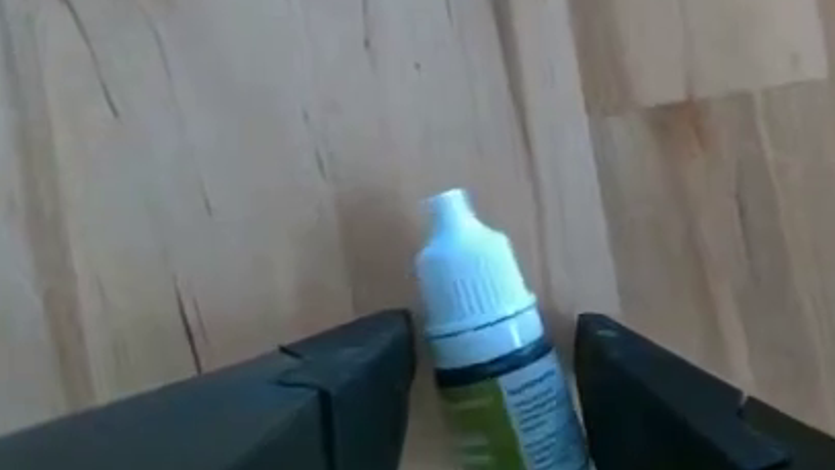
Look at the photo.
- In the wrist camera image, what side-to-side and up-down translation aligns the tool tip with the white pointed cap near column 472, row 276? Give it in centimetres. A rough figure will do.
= left by 1, up by 2
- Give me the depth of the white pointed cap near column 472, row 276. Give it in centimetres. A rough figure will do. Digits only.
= 9
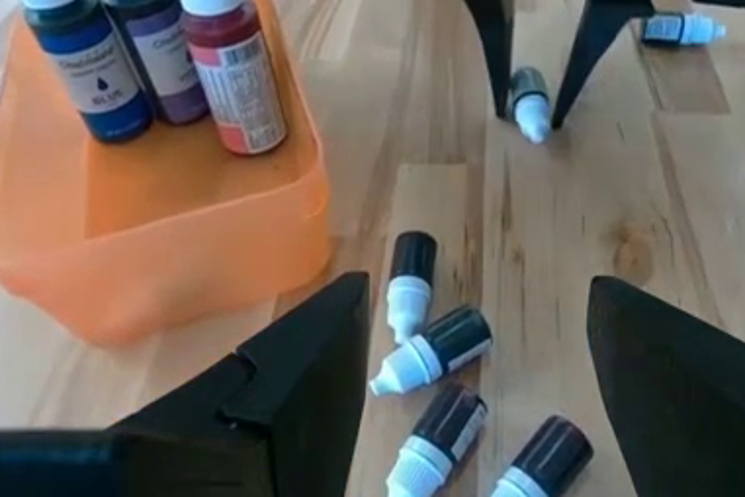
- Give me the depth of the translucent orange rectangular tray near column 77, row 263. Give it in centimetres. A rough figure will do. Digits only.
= 22
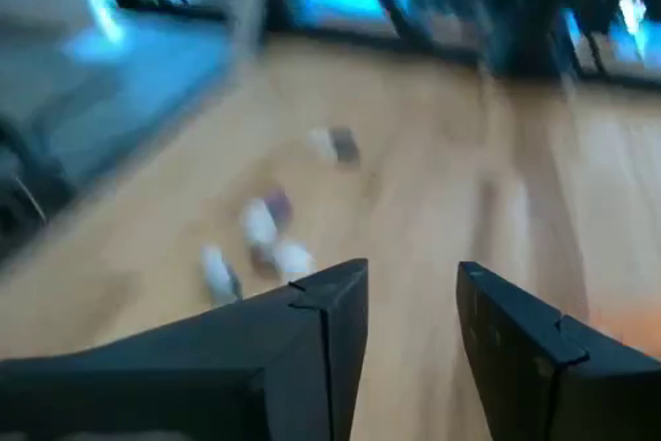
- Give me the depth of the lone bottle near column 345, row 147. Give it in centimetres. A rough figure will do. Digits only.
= 43
